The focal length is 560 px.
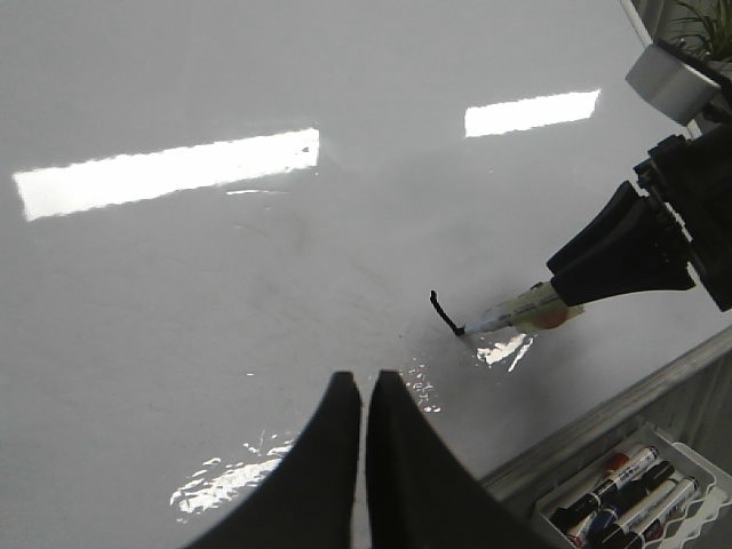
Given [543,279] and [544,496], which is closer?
[543,279]

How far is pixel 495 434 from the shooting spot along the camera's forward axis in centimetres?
37.6

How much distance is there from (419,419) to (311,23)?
37.4 cm

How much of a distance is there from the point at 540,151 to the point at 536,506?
322mm

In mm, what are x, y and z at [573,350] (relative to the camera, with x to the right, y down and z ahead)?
(159, 76, 435)

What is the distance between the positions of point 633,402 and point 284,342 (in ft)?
0.96

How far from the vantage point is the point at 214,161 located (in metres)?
0.34

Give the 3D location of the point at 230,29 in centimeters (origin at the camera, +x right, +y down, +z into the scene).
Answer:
(-9.0, -14.7, 37.4)

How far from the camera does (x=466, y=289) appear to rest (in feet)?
1.32

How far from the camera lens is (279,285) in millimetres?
335

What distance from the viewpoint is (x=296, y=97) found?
383mm

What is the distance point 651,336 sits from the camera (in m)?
0.48

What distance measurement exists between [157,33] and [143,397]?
0.22 metres

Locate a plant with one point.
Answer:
[716,28]

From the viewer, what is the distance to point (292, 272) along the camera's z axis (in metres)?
0.34

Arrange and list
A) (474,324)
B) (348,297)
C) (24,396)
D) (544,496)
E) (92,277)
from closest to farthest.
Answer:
(24,396) → (92,277) → (348,297) → (474,324) → (544,496)

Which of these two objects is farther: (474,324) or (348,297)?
(474,324)

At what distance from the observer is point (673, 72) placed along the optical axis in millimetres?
268
